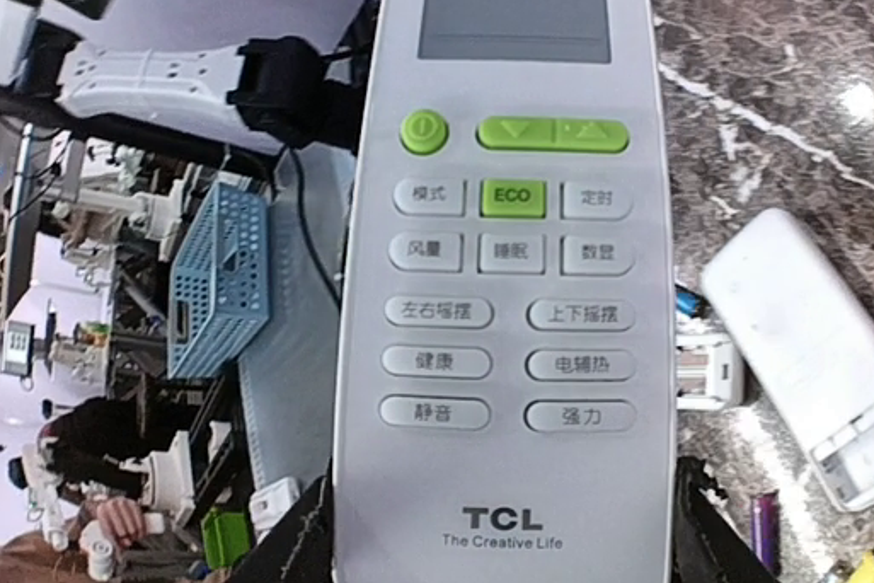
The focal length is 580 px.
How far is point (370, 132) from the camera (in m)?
0.103
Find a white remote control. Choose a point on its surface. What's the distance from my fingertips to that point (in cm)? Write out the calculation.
Where the fingertips would meet: at (503, 508), depth ≈ 9.4 cm
White remote control: at (505, 454), depth ≈ 8.4 cm
Forward = object depth - fingertip depth = 8.4 - 9.4 = -1.0 cm
Right of the fingertips ≈ 0.0 cm
Down from the fingertips ≈ -1.5 cm
Total distance = √(forward² + right² + down²) = √((-1.0)² + 0.0² + (-1.5)²) = 1.8 cm
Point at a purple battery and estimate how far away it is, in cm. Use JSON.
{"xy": [765, 505], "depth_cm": 21.9}
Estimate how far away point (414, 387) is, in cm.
8.8
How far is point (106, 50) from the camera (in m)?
0.452
